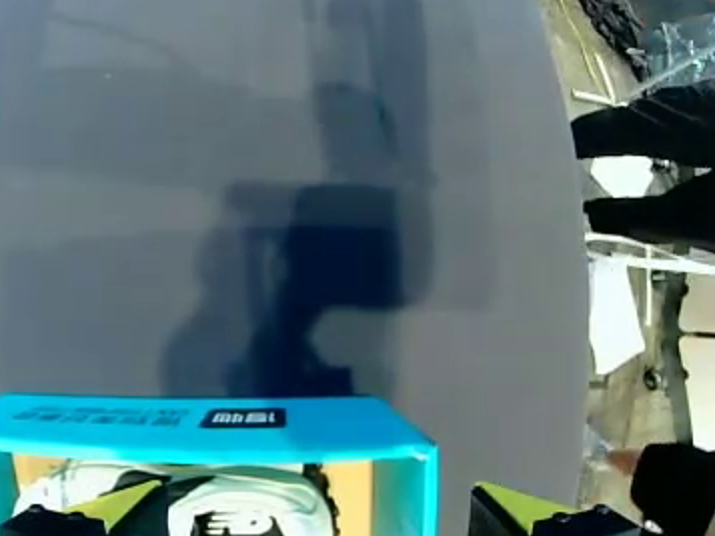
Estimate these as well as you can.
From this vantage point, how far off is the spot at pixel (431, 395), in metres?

0.361 m

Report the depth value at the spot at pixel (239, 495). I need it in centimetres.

24.6 cm

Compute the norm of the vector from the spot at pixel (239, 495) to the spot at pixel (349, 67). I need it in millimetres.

384 mm

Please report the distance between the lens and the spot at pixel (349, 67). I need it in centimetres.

38.5 cm

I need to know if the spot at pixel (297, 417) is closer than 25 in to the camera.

yes

